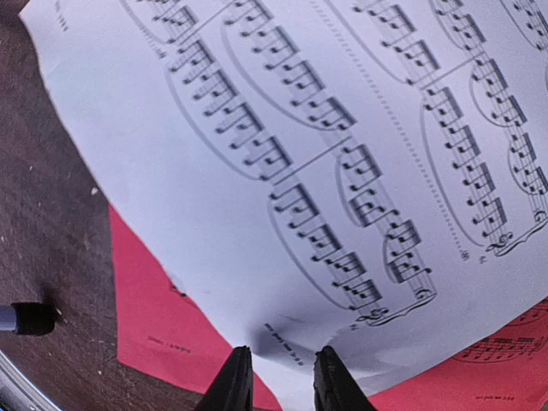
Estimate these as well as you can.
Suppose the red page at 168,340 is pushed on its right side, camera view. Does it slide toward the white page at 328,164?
no
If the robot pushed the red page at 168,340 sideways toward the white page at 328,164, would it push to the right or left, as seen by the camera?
right
